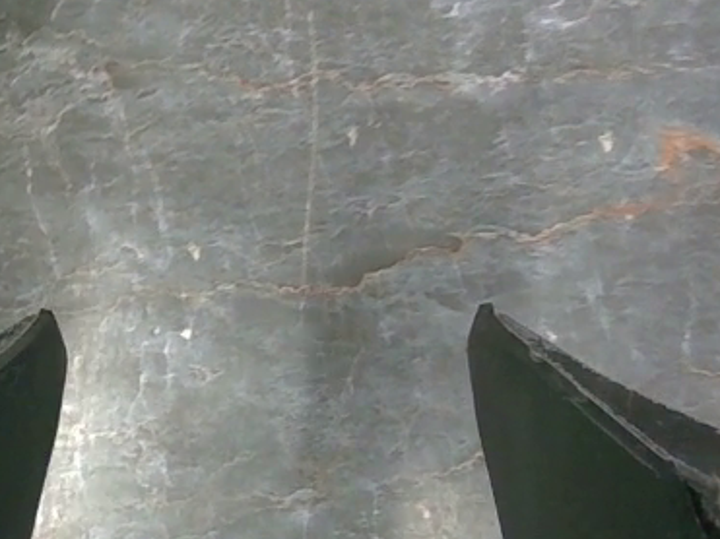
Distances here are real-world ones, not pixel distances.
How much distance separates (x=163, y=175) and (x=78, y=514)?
0.339 feet

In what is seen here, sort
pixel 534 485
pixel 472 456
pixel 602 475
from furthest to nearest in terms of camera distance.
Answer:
pixel 472 456 > pixel 534 485 > pixel 602 475

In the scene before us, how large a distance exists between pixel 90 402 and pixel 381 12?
145mm

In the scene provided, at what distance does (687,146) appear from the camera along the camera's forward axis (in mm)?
247

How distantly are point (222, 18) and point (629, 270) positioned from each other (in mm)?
140

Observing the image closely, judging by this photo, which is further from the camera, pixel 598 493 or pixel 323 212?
pixel 323 212

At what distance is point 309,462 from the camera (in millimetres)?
242

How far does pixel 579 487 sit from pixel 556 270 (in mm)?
149

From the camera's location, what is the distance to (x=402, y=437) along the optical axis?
0.797ft

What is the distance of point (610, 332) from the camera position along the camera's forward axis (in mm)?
245

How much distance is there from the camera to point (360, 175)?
0.247 m

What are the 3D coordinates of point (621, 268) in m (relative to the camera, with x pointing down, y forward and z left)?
(-0.001, 0.246, -0.073)

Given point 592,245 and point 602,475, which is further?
point 592,245

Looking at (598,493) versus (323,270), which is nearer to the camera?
(598,493)

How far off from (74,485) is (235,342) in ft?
0.210

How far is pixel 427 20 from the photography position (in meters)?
0.249

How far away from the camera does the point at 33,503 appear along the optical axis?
0.422ft

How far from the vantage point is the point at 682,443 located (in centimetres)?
9.2

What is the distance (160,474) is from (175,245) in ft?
0.220

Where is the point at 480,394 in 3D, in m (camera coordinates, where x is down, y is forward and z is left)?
(0.021, 0.147, -0.020)

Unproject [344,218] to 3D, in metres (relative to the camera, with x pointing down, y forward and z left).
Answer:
(-0.015, 0.246, 0.005)

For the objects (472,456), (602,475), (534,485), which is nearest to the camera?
(602,475)

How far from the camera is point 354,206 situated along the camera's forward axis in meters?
0.246
